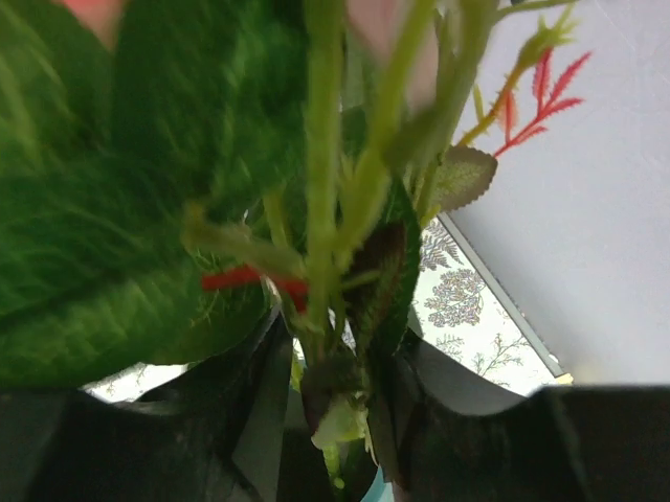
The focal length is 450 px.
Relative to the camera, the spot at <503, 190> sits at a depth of 15.4 inches.
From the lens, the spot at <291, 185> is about 3.2 inches away.
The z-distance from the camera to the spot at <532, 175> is 13.4 inches.
